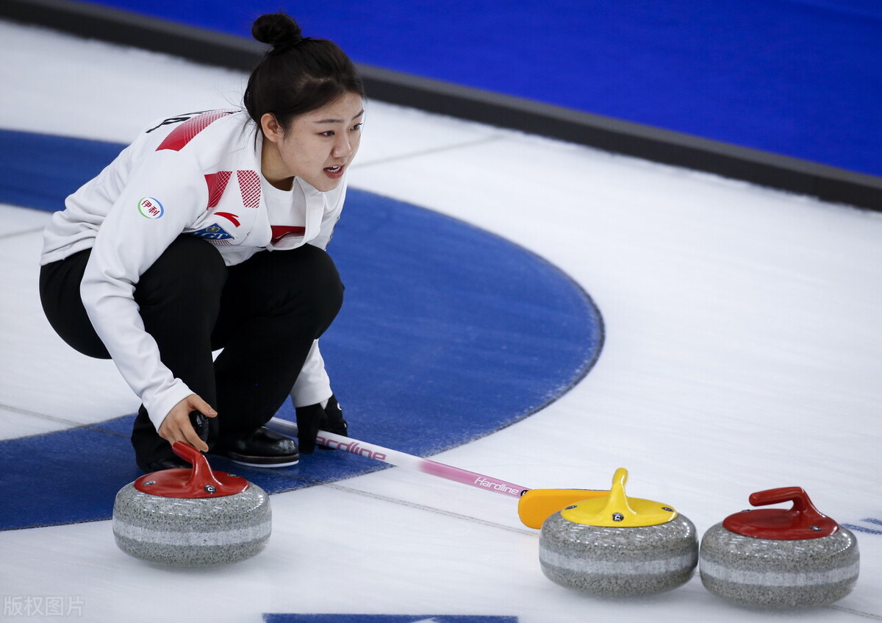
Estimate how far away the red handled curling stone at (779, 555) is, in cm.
1720.0
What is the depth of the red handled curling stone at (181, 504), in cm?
1727.2
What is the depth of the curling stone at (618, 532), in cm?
1723.8
